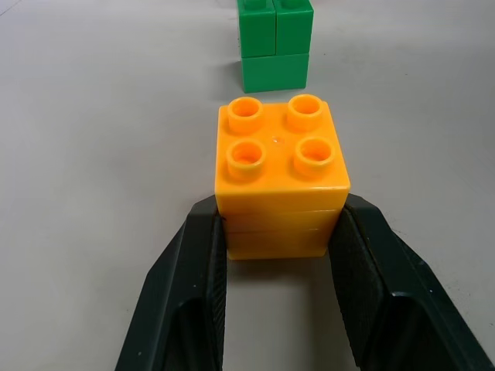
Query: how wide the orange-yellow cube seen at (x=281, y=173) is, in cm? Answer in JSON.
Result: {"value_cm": 3.3}
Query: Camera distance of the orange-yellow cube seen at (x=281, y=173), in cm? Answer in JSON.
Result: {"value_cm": 7.6}
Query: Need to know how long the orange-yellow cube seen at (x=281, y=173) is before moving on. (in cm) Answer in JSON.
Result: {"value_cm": 4.7}
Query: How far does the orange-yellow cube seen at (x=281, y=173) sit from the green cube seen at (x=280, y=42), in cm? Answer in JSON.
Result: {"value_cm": 9.1}
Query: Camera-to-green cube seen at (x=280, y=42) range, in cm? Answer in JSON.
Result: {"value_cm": 14.1}
